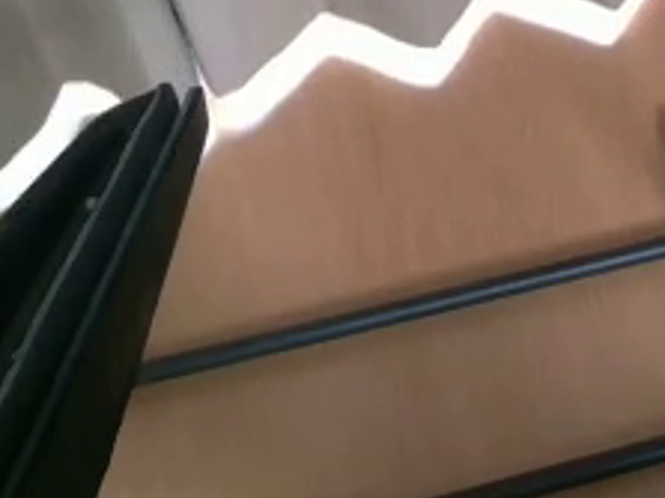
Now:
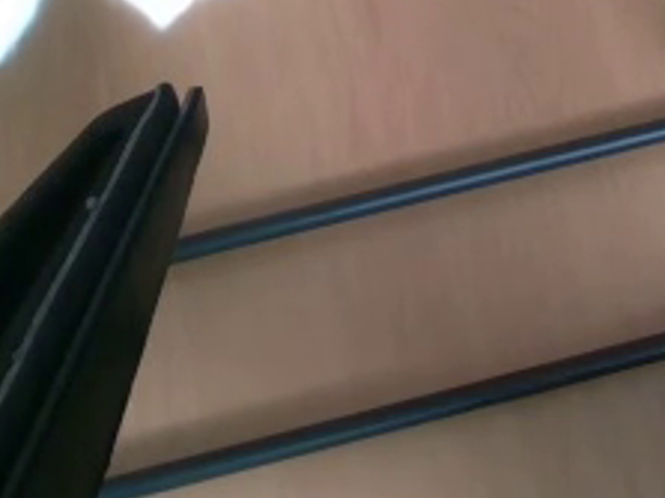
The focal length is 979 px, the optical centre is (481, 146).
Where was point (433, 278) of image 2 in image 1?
[431, 390]
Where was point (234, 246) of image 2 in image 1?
[241, 358]
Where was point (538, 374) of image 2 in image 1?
[530, 480]
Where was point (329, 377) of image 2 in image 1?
[330, 484]
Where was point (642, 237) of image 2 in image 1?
[627, 351]
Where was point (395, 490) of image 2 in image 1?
out of view
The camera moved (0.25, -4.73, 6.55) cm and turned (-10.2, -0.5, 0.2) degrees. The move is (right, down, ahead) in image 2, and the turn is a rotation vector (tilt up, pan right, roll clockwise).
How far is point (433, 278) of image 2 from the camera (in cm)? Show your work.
Match in image 1: (431, 390)
Lens distortion: small
Corrected for the turn = (431, 390) rotated by (10.2, 0.5, -0.2) degrees = (441, 211)
Parallax in y = 211 - 278 = -67 px
Pixels from centre = 211 - 146 = 65 px
Depth = (focal length * move down - pixels from centre * move ahead) / parallax = (979 * (-4.73) - 65 * 6.55) / (-67) = (-4630.67 - 425.75) / (-67) = -5056.42 / (-67) = 75.5 cm
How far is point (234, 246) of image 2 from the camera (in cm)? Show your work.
Match in image 1: (241, 358)
Lens distortion: small
Corrected for the turn = (241, 358) rotated by (10.2, 0.5, -0.2) degrees = (256, 181)
Parallax in y = 181 - 246 = -65 px
Pixels from centre = 181 - 146 = 35 px
Depth = (focal length * move down - pixels from centre * move ahead) / parallax = (979 * (-4.73) - 35 * 6.55) / (-65) = (-4630.67 - 229.25) / (-65) = -4859.92 / (-65) = 74.8 cm
